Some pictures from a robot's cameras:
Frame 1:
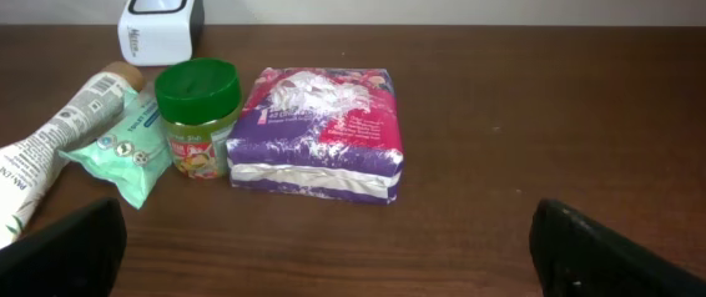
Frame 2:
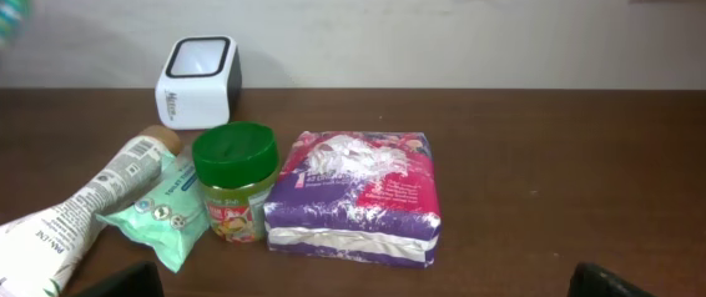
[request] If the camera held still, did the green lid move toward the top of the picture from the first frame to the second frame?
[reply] no
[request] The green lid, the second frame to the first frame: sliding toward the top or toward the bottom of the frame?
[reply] toward the top
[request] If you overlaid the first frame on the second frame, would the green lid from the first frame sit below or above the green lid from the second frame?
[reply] above
